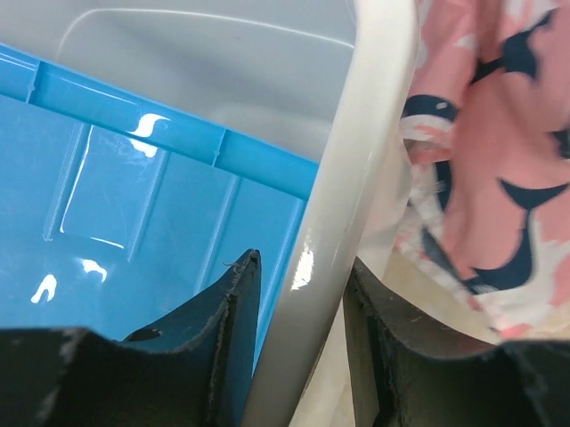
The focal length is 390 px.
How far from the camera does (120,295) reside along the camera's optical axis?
0.204m

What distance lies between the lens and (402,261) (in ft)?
1.097

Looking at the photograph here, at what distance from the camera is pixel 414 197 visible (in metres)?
0.317

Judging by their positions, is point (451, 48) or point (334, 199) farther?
point (451, 48)

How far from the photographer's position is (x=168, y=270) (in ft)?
0.678

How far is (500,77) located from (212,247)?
0.228 metres

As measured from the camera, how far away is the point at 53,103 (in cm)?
19.3

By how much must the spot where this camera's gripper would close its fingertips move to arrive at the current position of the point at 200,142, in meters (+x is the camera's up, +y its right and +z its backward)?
(0.056, -0.050, -0.052)

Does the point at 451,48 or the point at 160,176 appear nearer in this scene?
the point at 160,176

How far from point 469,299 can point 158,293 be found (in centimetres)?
24.3

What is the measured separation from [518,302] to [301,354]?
0.244 metres

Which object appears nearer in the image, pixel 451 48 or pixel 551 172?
pixel 551 172

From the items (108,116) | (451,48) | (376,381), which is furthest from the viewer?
(451,48)

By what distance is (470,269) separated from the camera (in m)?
0.293

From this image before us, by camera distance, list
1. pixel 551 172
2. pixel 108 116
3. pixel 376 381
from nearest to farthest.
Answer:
pixel 376 381, pixel 108 116, pixel 551 172

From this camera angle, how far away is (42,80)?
19.1 centimetres

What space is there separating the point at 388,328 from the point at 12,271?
0.684ft

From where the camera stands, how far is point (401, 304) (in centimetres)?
9.3

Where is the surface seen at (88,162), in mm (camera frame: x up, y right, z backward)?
(26, -99, -198)

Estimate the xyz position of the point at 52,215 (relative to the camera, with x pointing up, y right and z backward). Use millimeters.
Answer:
(-1, -118, -199)

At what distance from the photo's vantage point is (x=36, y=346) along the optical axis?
0.111 feet

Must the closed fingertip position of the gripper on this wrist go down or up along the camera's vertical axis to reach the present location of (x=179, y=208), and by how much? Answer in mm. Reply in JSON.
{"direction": "up", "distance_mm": 22}

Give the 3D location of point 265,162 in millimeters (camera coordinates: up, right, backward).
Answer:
(27, -10, -205)

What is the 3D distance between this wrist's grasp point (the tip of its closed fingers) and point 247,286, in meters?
0.039

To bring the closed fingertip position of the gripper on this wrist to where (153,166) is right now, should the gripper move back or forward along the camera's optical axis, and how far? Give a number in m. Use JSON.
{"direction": "forward", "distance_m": 0.053}

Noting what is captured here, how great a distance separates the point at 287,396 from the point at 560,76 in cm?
22.9

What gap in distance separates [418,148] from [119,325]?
0.764 feet
